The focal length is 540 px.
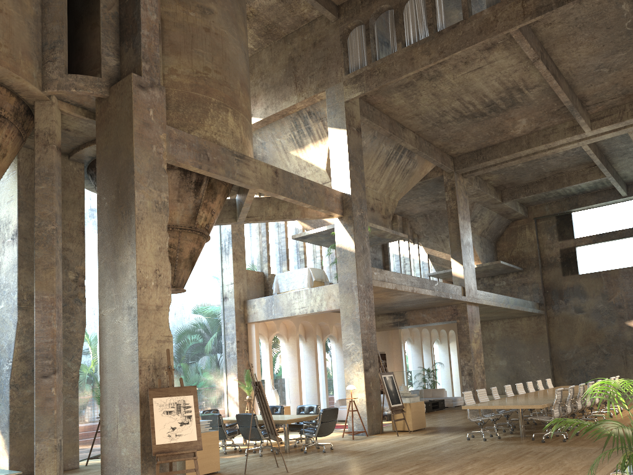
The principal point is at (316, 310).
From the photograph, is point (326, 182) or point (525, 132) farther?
point (525, 132)

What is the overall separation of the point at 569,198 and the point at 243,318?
18270 millimetres

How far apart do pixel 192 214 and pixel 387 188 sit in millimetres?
9571

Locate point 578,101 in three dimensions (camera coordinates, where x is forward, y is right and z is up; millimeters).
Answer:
(16359, 7902, 6317)

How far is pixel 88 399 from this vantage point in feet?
133

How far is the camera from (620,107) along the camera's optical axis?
55.7 ft

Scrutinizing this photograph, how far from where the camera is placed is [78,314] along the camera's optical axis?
11.1 meters

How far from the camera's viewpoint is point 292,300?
624 inches

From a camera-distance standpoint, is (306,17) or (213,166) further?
(306,17)

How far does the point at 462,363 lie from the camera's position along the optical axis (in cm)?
1974

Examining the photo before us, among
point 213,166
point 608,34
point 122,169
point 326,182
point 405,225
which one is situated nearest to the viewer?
point 122,169

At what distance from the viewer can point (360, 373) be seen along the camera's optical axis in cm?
1376

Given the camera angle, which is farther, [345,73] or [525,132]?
[525,132]

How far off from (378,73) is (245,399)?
995 centimetres

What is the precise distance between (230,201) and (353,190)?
3.25 metres

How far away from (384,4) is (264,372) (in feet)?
143

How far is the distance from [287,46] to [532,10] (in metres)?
7.16

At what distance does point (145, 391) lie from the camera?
26.4ft

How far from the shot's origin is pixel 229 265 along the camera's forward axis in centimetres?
1703

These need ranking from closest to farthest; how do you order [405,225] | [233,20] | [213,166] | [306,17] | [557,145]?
[213,166] → [233,20] → [306,17] → [557,145] → [405,225]

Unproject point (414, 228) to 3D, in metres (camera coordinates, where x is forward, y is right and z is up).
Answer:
(26.63, 4.80, 4.04)

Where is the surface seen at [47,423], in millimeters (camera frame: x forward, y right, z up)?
(8350, -4138, -1726)

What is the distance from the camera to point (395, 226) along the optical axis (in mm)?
25356
